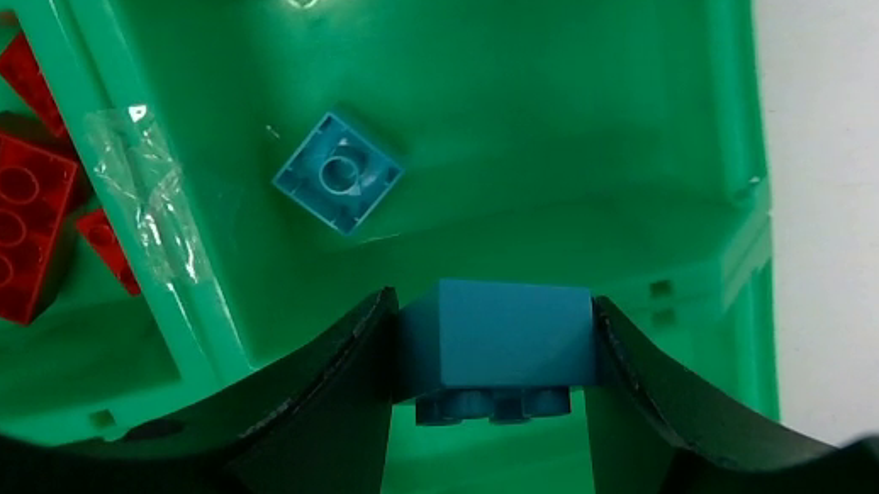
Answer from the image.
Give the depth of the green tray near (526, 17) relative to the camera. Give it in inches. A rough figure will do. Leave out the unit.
9
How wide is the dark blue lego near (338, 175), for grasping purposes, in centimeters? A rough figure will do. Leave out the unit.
3
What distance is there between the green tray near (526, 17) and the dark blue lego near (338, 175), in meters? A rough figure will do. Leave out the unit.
0.09
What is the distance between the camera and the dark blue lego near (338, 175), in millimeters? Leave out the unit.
225
